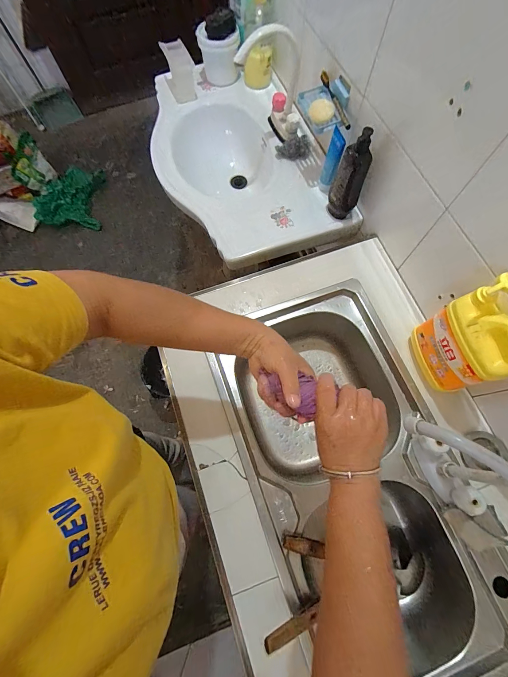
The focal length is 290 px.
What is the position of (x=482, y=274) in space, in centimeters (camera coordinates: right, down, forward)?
(40.4, -11.3, 51.8)

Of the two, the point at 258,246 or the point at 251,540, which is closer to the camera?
the point at 251,540

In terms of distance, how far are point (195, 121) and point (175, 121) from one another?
6.7cm

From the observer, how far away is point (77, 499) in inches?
9.17

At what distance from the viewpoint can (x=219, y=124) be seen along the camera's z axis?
0.95m

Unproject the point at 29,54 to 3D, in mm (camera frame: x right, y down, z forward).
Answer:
(-1257, -1595, 1643)

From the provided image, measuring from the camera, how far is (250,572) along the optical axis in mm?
520

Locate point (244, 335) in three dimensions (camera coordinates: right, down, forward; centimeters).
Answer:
(-1.3, -0.4, 38.7)

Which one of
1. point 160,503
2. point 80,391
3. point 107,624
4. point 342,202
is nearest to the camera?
point 107,624

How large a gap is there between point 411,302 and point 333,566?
1.928ft

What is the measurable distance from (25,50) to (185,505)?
242.6 centimetres

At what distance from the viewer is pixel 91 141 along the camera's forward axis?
1973 millimetres

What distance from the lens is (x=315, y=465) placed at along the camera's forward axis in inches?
28.27

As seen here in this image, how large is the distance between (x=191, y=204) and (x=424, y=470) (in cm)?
85.3

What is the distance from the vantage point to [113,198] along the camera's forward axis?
5.606ft

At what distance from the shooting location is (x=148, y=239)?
170.2 centimetres

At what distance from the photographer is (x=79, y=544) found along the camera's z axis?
8.27 inches

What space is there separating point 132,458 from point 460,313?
0.55 m

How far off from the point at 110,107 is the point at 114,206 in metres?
0.77

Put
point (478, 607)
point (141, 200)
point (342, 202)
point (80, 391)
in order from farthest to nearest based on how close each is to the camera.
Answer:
1. point (141, 200)
2. point (342, 202)
3. point (478, 607)
4. point (80, 391)

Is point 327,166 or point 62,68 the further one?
point 62,68

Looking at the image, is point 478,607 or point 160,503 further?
point 478,607

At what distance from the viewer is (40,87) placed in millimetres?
1809
